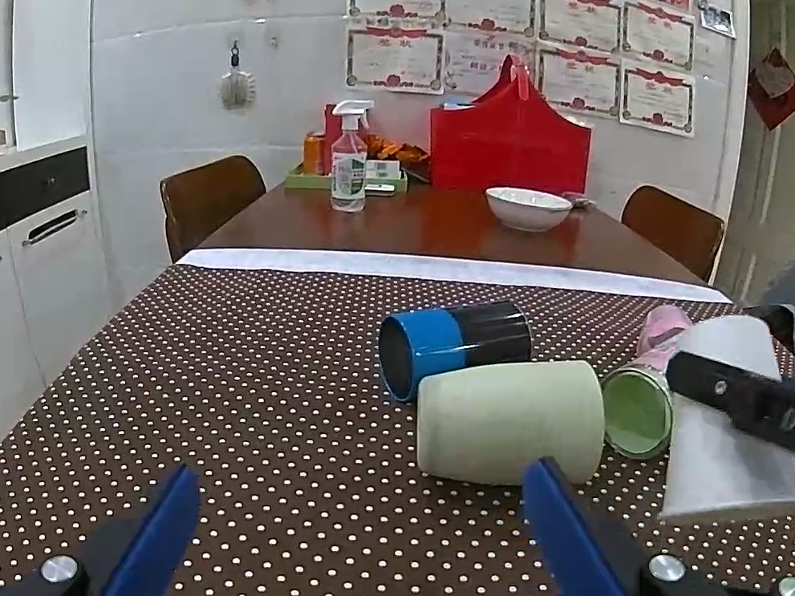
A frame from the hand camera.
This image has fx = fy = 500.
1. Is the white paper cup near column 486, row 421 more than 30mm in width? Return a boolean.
True
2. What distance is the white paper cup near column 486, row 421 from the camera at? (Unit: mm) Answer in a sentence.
I'd estimate 265mm.
